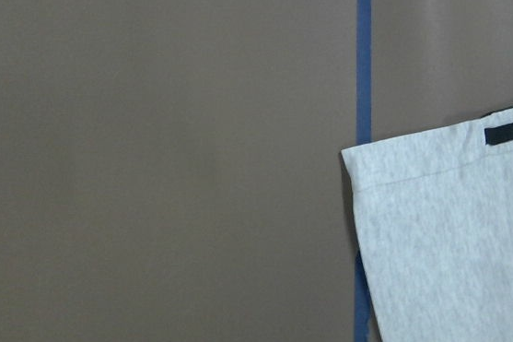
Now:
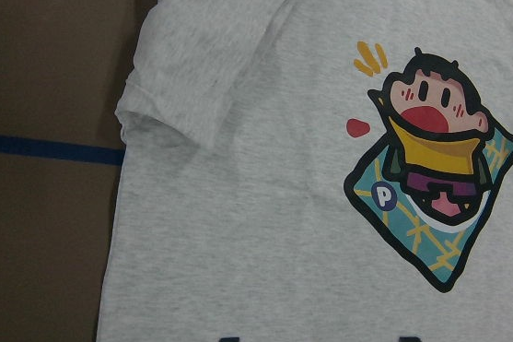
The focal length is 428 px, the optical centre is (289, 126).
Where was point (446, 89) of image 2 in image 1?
out of view
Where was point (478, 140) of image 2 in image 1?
out of view
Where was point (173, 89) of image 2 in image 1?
out of view
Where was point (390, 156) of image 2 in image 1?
out of view
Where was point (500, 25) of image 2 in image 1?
out of view
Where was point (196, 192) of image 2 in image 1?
out of view
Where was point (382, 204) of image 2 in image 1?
out of view
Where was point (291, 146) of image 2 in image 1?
out of view
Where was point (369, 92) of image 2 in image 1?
out of view
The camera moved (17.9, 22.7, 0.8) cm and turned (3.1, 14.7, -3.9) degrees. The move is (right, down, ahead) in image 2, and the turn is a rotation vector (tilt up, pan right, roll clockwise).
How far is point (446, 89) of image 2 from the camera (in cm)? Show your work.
Match in image 1: out of view, so can't triangulate
Depth by eye ≈ 41.3 cm
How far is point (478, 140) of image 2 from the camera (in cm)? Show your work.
Match in image 1: out of view, so can't triangulate
Depth by eye ≈ 42.0 cm
